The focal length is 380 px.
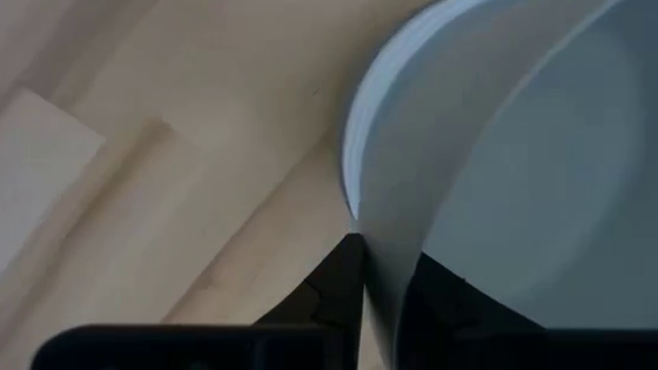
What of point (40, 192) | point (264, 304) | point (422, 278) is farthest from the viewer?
point (264, 304)

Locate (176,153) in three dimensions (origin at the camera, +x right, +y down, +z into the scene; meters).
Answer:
(-0.087, -0.018, 0.222)

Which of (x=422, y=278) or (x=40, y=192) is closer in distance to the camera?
(x=422, y=278)

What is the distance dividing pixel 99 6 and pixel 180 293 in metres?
0.173

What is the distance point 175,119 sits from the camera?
215mm

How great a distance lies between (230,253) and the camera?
0.840 feet

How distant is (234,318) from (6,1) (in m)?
0.220

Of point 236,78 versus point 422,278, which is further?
point 236,78

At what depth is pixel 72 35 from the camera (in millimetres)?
187

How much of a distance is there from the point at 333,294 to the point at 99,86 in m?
0.188

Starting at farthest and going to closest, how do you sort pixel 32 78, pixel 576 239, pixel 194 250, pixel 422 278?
1. pixel 194 250
2. pixel 32 78
3. pixel 576 239
4. pixel 422 278

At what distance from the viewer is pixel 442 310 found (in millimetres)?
64

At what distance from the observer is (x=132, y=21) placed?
0.630 feet

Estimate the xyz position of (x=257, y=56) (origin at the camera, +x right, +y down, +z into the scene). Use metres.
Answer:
(-0.039, -0.071, 0.215)

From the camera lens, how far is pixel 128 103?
0.674 ft

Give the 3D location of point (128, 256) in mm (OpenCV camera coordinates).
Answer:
(-123, 44, 237)

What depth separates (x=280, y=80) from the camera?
22.3 cm

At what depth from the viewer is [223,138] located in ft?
0.743

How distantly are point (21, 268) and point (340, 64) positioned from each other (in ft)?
0.717

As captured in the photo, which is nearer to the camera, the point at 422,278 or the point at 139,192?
the point at 422,278

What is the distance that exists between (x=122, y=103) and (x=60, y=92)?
2.8cm

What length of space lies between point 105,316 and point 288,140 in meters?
0.164

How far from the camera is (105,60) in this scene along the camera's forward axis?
7.67 inches
